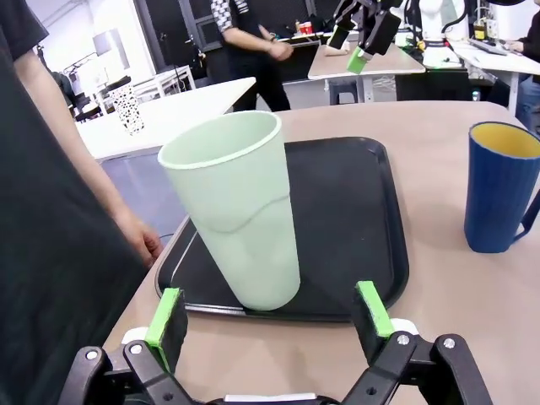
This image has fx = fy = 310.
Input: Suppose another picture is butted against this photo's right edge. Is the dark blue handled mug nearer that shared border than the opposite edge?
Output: Yes
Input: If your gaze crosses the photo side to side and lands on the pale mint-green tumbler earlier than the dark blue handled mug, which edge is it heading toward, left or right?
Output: Right
